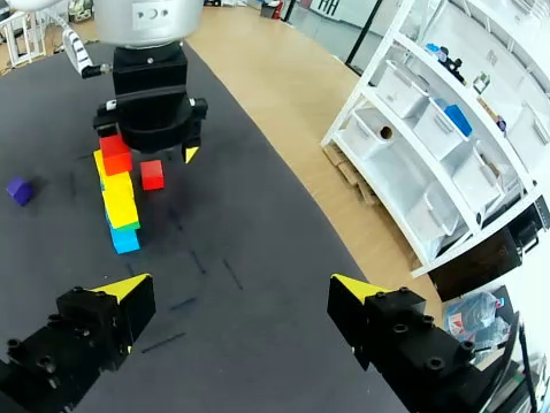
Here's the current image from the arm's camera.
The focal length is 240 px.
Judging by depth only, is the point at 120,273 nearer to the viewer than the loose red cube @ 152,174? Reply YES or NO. YES
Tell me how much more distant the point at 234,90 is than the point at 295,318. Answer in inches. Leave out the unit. 54.2
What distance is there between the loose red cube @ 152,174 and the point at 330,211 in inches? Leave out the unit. 47.0
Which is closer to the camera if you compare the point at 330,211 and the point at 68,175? point at 68,175
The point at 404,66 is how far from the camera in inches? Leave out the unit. 44.3
